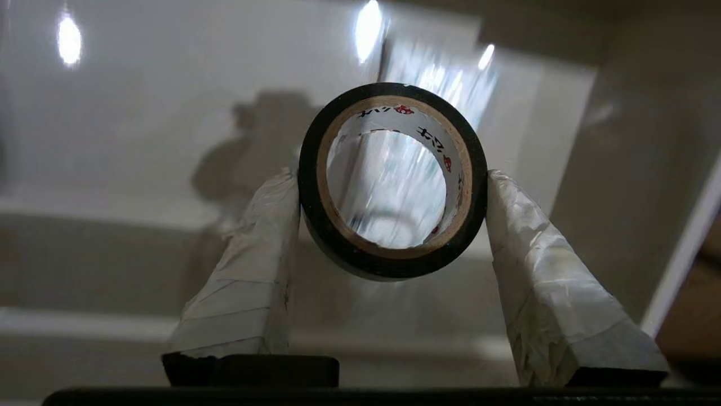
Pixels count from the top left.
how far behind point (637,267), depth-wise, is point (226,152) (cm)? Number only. 5.5
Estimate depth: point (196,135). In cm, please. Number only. 34.3
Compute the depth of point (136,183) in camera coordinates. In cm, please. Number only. 35.2
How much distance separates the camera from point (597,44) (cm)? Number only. 35.9
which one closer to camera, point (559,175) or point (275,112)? point (275,112)
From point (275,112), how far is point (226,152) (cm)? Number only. 6.2
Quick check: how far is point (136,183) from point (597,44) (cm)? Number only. 47.5
